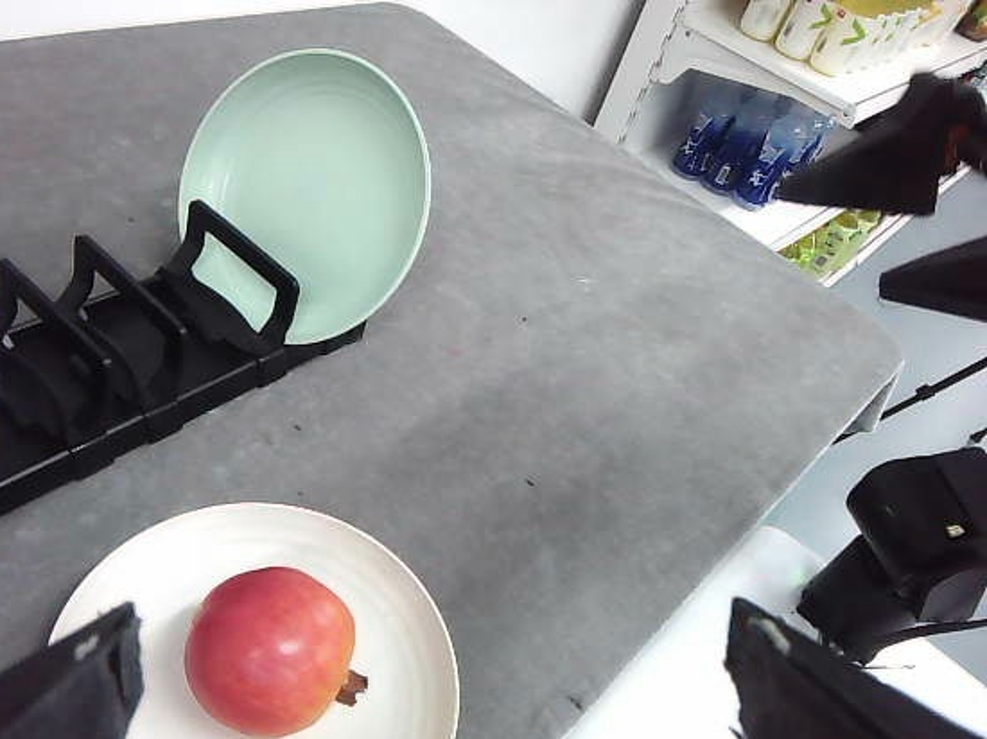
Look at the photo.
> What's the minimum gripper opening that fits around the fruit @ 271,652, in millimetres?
Best guess: 80 millimetres.
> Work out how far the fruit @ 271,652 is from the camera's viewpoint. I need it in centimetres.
It's roughly 37.7 centimetres from the lens.
